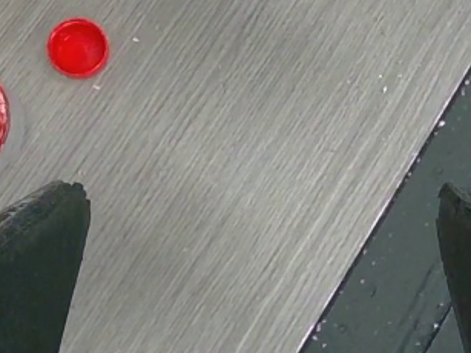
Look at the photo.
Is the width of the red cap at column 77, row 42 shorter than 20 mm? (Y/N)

N.

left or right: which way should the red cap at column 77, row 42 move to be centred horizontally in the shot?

right

